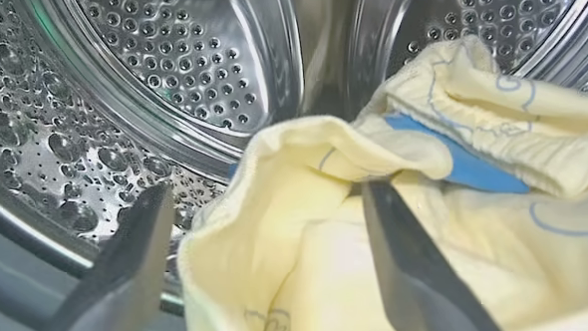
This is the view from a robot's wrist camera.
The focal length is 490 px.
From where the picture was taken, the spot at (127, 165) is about 37.9 cm away.
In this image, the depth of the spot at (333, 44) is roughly 41.2 cm.
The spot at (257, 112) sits 44.4 cm from the camera.
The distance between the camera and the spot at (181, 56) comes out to 42.8 cm.
